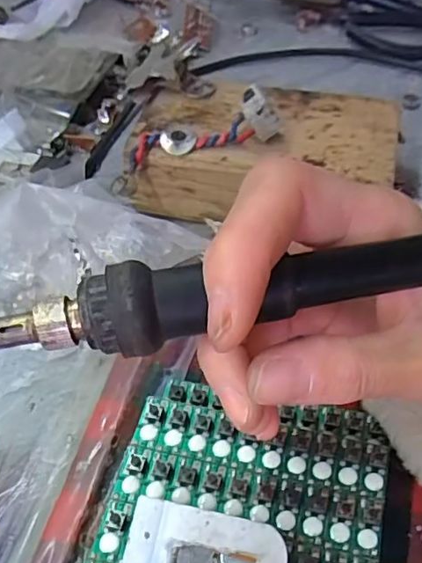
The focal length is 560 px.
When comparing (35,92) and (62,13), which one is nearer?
(35,92)

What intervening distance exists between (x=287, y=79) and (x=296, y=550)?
0.382 m

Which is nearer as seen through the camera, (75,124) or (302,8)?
(75,124)

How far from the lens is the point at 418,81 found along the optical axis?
0.449 metres

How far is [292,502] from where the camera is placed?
18.4 centimetres

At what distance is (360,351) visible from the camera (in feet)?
0.462

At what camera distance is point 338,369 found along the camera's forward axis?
0.137 m

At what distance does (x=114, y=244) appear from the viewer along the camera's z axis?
26.5 centimetres

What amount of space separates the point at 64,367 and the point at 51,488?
0.064 meters

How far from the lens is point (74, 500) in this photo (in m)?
0.213

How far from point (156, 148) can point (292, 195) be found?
19.7 cm

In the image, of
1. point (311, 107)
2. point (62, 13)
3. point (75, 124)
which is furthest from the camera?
point (62, 13)

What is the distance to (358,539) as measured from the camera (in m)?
0.173

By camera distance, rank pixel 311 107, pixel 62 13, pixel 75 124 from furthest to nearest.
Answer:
pixel 62 13 → pixel 75 124 → pixel 311 107

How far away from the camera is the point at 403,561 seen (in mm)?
193

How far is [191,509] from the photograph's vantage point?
0.551 ft

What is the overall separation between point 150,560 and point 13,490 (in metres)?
0.088

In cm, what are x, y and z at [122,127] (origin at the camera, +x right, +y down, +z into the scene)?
(-5.7, -9.4, 40.2)

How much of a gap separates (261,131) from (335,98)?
0.067m

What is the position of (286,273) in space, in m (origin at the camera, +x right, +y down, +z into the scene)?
(0.019, -0.001, 0.142)

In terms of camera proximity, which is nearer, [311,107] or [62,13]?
[311,107]

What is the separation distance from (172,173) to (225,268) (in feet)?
0.664

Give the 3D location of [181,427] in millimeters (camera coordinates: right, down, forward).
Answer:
(-11, 56, 204)
